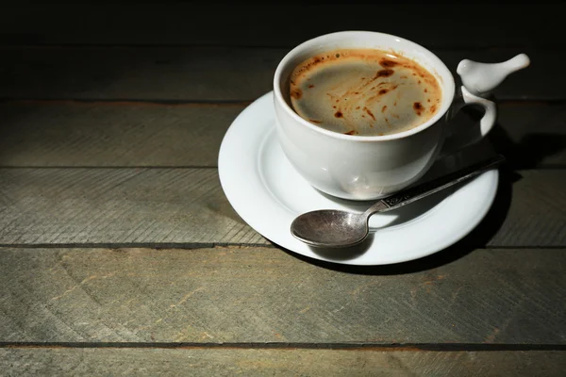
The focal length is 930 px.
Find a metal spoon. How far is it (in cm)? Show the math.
Position in the image: (358, 223)
Edges: (298, 238), (504, 159)
Size in the image = sqrt((504 - 298)^2 + (238 - 159)^2) = 221 px
Real size: about 10.9 cm
Distance from the camera = focal length * real size / size in the image = 930 * 10.9 / 221 = 45.9 cm
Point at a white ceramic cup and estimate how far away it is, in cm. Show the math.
Position in the image: (379, 152)
Edges: (283, 150), (526, 65)
Size in the image = sqrt((526 - 283)^2 + (150 - 65)^2) = 257 px
Real size: about 12.7 cm
Distance from the camera = focal length * real size / size in the image = 930 * 12.7 / 257 = 46.0 cm
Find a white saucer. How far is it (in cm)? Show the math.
Position in the image: (293, 196)
Edges: (218, 166), (469, 232)
Size in the image = sqrt((469 - 218)^2 + (232 - 166)^2) = 260 px
Real size: about 13.3 cm
Distance from the camera = focal length * real size / size in the image = 930 * 13.3 / 260 = 47.6 cm
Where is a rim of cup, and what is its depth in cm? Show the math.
Position in the image: (392, 40)
Edges: (274, 75), (453, 83)
Size in the image = sqrt((453 - 274)^2 + (83 - 75)^2) = 179 px
Real size: about 9.4 cm
Distance from the camera = focal length * real size / size in the image = 930 * 9.4 / 179 = 48.8 cm
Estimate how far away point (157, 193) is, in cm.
51.0
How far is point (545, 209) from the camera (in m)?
0.50
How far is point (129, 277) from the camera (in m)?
0.46
